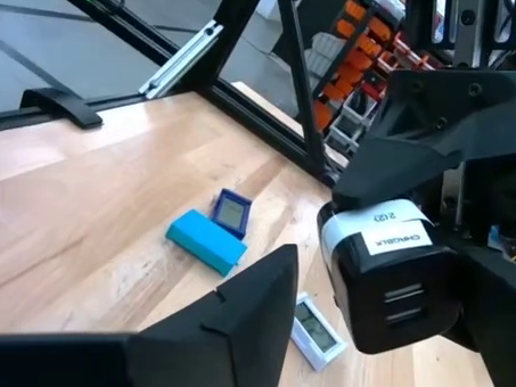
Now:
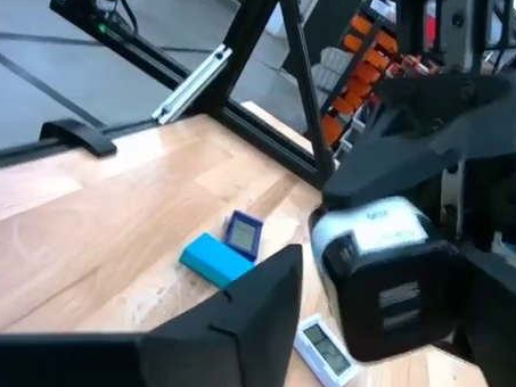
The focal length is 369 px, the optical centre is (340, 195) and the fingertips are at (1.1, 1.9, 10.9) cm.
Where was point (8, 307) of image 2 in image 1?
out of view
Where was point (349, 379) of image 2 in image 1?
[334, 356]
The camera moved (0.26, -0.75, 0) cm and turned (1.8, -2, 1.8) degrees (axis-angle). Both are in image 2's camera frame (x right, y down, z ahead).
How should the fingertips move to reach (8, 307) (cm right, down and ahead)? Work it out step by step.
Same point in image 1: out of view, so can't triangulate
Depth by eye: about 21.1 cm
Right of the camera: about -19.2 cm
Down from the camera: about 6.5 cm
From the fingertips = (right, down, depth) - fingertips = (-19.2, 6.5, 21.1) - (1.1, 1.9, 10.9) = (-20.3, 4.6, 10.2) cm
Would closing now pinch that exact spot? no
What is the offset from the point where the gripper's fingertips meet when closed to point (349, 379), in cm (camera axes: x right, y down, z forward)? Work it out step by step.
Same point in image 1: (334, 356)
Lens distortion: small
With the camera's turn undone = (334, 356) rotated by (-1.8, 2, -1.8) degrees = (352, 370)
Parallax in y = 370 - 379 = -9 px, too small to triangulate
Depth by eye: about 29.6 cm
Right of the camera = (x - centre x) * depth / focal length = (349 - 340) * 29.6 / 369 = 0.7 cm
Down from the camera = (y - centre y) * depth / focal length = (379 - 195) * 29.6 / 369 = 14.8 cm
From the fingertips = (right, down, depth) - fingertips = (0.7, 14.8, 29.6) - (1.1, 1.9, 10.9) = (-0.4, 12.9, 18.7) cm
Would closing now pinch that exact spot? no
